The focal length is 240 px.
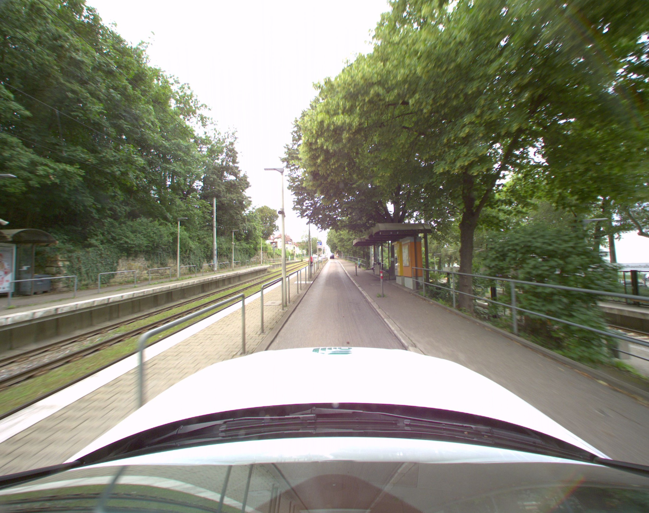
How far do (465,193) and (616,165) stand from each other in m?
2.85

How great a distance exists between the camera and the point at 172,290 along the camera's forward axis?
13.9m

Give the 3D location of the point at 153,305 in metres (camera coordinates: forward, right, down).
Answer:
(13.16, -9.50, 2.73)

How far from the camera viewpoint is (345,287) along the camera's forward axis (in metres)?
11.6

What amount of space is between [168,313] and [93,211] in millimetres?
7887

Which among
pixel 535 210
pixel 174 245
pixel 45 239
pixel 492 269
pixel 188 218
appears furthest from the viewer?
pixel 188 218

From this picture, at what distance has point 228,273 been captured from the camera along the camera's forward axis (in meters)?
21.7

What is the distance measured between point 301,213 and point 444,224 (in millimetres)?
8316

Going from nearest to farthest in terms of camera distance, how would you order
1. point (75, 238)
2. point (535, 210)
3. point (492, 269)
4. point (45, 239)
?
point (492, 269), point (535, 210), point (45, 239), point (75, 238)

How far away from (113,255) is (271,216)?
50.0 metres

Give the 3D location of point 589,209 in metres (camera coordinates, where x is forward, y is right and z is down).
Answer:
(5.25, 5.63, -0.96)

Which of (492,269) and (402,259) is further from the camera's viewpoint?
(402,259)

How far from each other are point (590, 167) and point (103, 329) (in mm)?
15055

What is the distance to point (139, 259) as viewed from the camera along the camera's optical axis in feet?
52.9

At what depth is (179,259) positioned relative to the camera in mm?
20112

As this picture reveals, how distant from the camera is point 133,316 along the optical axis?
453 inches

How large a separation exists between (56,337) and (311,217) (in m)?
12.3

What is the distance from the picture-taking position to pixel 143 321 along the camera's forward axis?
998 cm

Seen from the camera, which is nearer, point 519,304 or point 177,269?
point 519,304

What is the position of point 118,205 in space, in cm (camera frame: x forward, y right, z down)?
(1560, -1353, -314)

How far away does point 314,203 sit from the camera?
14.5 metres

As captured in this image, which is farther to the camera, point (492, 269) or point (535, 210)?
point (535, 210)

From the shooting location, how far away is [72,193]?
36.9 ft
